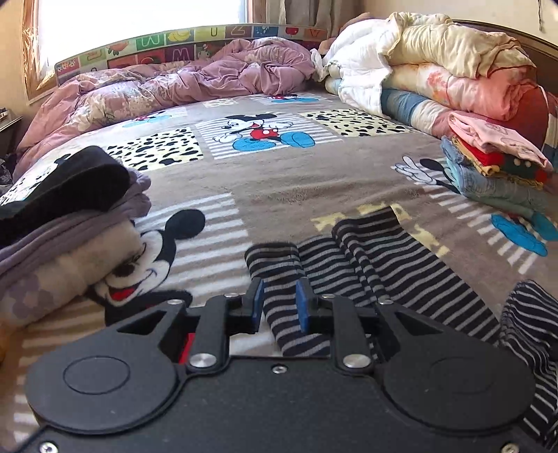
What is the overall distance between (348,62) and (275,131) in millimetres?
609

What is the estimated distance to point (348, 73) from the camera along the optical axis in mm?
936

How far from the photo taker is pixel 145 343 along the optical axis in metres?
0.062

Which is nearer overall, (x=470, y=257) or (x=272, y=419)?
(x=272, y=419)

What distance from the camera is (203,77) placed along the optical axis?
41.87 inches

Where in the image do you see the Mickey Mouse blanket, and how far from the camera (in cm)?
[279,181], 40.7 cm

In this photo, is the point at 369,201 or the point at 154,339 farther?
the point at 369,201

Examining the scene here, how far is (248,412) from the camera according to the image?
0.044 m

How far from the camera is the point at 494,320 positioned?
0.167 m

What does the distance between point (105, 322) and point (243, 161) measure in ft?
1.209

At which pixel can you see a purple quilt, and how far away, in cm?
(209,80), 106.7 cm

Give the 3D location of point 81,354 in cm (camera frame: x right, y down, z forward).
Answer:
(-5.6, 3.6, 5.0)

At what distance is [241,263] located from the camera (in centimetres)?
26.8

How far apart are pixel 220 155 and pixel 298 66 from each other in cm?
92.5

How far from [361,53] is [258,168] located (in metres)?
0.761

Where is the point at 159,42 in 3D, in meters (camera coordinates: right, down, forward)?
(-0.675, -1.022, 1.073)

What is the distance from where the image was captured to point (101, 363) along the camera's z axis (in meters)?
0.050

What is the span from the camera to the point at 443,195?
1.280 feet

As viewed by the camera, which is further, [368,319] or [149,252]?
[149,252]
